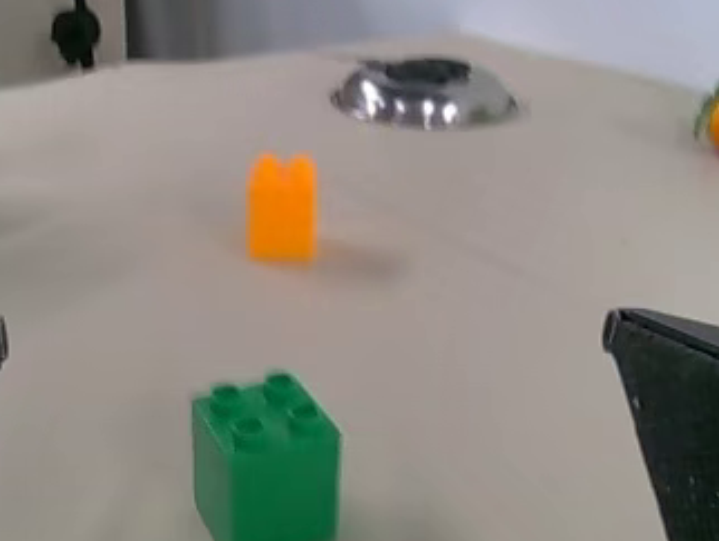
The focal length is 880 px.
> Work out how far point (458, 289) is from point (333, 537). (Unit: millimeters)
178
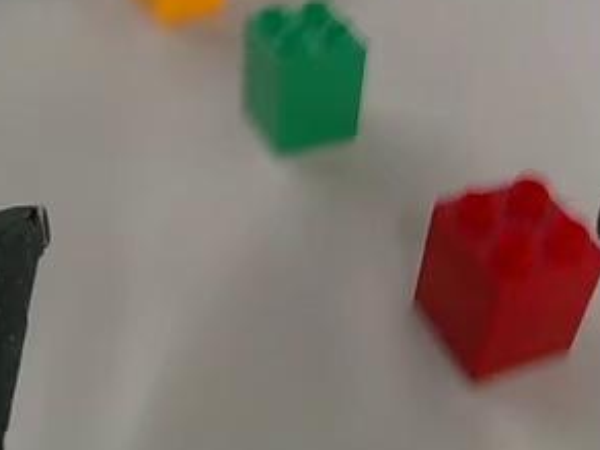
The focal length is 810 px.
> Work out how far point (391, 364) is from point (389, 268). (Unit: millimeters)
35
